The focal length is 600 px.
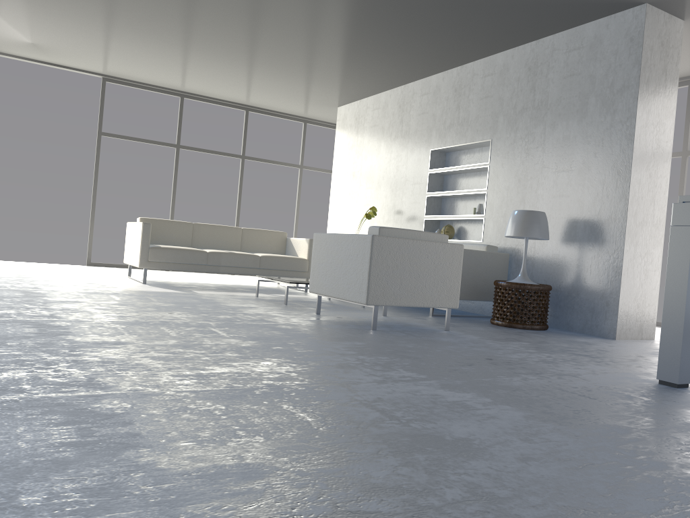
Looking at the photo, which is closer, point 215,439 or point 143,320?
point 215,439

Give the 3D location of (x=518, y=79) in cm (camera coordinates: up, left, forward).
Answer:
(164, -159, 547)

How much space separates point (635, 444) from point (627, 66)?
12.1ft

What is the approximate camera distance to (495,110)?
570 centimetres

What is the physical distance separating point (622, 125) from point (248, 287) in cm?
394

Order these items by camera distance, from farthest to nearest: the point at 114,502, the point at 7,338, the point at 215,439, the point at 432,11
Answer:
the point at 432,11
the point at 7,338
the point at 215,439
the point at 114,502

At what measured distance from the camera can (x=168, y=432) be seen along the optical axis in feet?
4.69

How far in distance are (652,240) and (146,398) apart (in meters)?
4.16

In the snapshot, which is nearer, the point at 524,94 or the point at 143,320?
the point at 143,320

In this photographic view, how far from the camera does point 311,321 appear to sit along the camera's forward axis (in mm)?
3920

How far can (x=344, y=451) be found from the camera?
1.40 meters

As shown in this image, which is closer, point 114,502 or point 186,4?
point 114,502

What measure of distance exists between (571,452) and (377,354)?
1.35m

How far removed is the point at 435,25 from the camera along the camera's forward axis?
519 cm

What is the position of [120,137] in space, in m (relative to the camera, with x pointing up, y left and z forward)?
(1.62, 2.98, 7.95)

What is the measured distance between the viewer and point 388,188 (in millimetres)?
7178

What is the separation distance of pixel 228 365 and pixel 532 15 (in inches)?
156

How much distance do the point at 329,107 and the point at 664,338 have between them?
6.51 metres

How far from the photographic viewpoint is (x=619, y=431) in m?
1.81

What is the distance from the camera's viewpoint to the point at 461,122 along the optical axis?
20.0ft

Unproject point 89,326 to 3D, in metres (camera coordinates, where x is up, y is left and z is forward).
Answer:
(-0.33, 1.25, 2.92)

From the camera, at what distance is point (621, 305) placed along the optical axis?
4452mm

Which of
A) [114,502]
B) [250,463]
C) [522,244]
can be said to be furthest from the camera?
[522,244]
